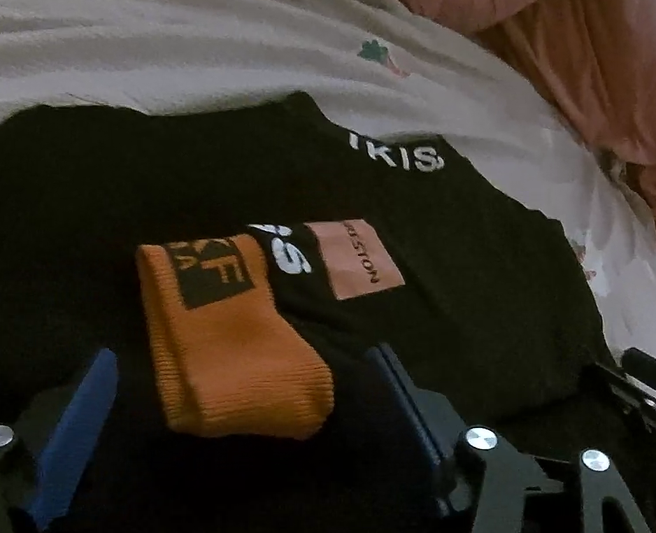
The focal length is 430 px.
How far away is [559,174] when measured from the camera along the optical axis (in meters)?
0.485

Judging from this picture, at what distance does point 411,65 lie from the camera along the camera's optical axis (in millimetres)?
437

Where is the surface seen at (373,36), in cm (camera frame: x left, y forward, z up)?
(-6.0, 42.8, 25.0)

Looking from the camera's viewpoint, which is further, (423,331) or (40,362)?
(423,331)

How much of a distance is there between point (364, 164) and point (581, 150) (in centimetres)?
52.5

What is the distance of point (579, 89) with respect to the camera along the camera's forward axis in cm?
57.3

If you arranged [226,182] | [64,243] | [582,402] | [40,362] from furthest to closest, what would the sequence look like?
[582,402]
[226,182]
[64,243]
[40,362]

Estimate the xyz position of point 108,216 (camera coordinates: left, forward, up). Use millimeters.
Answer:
(86, 155, 20)

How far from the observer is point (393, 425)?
0.302ft

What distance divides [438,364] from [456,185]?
0.534 ft

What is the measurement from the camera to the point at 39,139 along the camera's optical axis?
0.500 feet

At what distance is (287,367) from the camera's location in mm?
142

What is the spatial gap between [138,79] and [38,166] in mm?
108

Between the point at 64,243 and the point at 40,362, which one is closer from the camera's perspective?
the point at 40,362

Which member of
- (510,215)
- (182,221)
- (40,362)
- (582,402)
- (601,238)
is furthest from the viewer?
(601,238)

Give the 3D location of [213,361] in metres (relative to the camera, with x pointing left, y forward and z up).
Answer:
(0.038, 0.141, -0.033)

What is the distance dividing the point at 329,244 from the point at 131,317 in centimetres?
10.1

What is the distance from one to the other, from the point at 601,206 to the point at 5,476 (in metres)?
0.639

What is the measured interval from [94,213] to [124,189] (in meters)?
0.019

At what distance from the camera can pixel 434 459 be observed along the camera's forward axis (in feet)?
0.244

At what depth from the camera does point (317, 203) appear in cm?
22.3

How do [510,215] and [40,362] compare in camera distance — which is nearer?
[40,362]

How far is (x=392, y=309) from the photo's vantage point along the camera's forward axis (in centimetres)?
20.4
